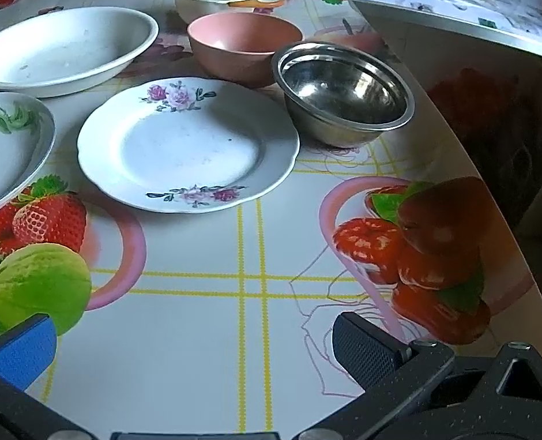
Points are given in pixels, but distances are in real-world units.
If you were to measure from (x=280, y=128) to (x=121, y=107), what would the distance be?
0.476ft

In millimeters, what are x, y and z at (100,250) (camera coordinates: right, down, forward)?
(-116, 21, 276)

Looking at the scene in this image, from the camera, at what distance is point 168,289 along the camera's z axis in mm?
262

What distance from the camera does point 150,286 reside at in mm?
261

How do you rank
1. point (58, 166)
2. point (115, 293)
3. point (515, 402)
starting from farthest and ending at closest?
point (58, 166) → point (115, 293) → point (515, 402)

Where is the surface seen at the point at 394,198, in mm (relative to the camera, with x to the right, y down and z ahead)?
(99, -17, 335)

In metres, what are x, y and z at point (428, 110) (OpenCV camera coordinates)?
(0.151, -0.102, 0.379)

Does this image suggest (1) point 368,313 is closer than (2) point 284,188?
Yes

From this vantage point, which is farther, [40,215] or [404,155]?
[404,155]

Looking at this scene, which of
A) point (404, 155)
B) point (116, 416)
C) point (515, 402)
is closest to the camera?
point (515, 402)

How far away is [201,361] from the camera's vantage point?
23.1 centimetres

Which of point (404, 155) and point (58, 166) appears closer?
point (58, 166)

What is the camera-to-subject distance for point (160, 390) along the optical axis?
0.216 m

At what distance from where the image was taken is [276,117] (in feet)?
1.207

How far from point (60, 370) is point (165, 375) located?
2.45 inches

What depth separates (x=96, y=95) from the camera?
1.319 ft

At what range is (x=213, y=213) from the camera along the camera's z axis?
1.008 ft

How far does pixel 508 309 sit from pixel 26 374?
0.257 metres

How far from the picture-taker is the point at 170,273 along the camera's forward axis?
27.0 centimetres

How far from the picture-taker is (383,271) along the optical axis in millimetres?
286

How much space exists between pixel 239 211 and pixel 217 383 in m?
0.130

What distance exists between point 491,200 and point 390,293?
0.334 ft

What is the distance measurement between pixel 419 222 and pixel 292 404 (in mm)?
169
